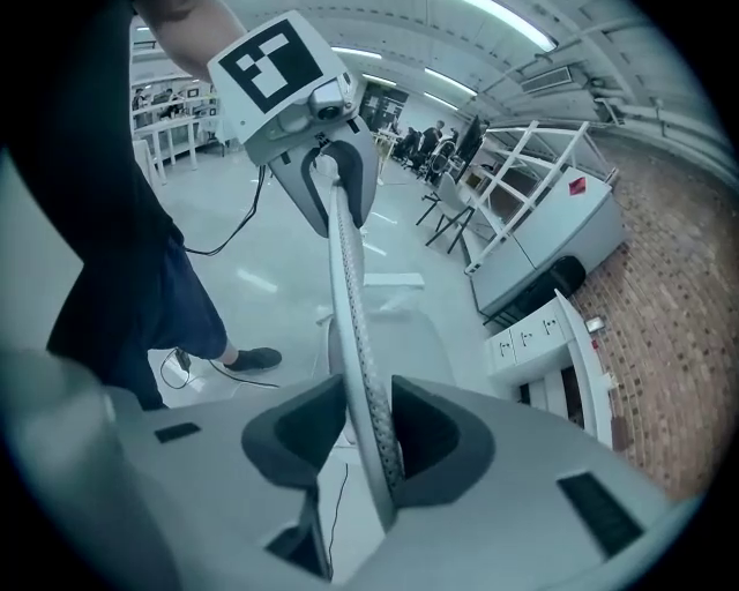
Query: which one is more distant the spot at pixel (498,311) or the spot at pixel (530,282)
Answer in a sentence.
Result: The spot at pixel (498,311) is further away.
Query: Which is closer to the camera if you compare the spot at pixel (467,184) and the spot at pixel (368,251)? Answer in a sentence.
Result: The spot at pixel (368,251) is closer to the camera.
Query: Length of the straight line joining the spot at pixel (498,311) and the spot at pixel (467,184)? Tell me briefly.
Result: 3.12 meters
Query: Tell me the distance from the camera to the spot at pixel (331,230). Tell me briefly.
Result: Somewhere near 0.14 meters.
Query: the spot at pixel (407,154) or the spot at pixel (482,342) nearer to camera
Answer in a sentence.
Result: The spot at pixel (482,342) sits closer.
